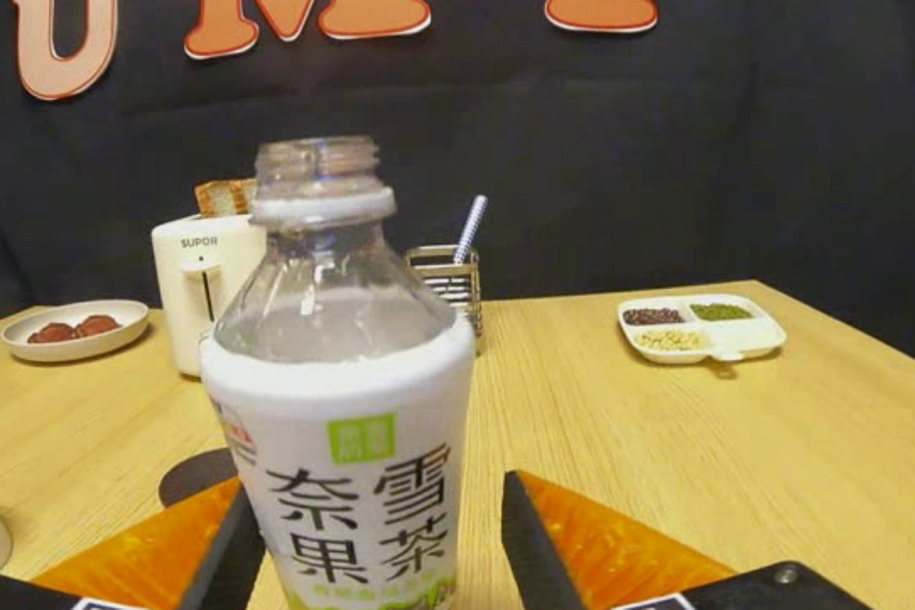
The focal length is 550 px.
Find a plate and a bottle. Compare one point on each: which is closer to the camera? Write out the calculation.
Plate: pixel (743, 337), depth ≈ 39.4 cm
Bottle: pixel (338, 357), depth ≈ 9.6 cm
Compare the depths: 9.6 < 39.4
Answer: bottle
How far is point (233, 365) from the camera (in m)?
0.099
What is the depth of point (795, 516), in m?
0.187
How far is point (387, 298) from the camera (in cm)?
10.5
